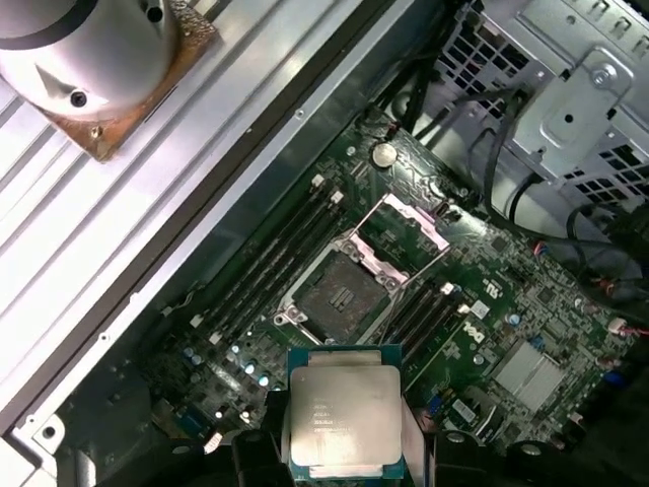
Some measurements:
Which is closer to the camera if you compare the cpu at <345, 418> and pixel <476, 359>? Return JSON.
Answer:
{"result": "cpu at <345, 418>"}
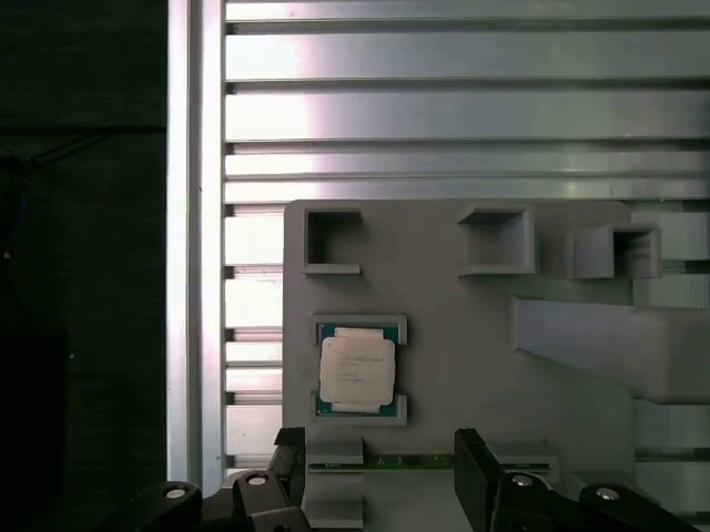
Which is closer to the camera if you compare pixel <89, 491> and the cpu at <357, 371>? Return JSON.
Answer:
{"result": "cpu at <357, 371>"}
